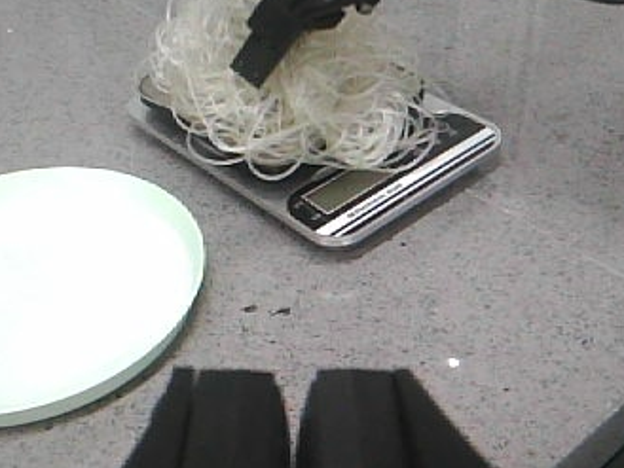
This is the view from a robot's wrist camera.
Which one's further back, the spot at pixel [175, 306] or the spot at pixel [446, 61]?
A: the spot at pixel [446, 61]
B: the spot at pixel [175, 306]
A
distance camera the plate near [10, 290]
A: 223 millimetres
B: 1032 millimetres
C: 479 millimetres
C
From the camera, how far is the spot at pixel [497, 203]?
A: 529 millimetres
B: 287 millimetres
A
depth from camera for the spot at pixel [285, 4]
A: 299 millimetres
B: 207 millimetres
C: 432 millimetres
C
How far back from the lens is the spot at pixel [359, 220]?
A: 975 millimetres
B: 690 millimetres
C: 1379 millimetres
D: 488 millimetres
D
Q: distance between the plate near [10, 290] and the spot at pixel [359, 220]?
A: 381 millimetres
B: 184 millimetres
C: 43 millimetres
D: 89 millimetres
B
